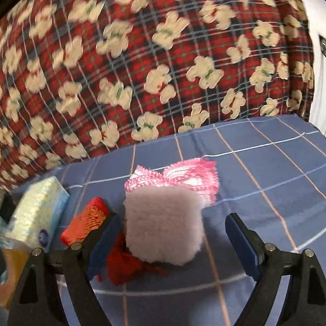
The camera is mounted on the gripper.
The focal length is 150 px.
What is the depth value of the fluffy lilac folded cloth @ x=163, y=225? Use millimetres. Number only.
116
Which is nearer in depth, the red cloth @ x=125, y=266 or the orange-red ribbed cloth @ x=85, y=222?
red cloth
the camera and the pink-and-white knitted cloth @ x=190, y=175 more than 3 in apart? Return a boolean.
true
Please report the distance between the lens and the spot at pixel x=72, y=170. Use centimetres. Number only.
32.8
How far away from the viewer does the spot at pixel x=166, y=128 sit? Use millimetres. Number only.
338
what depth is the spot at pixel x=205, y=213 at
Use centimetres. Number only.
16.5
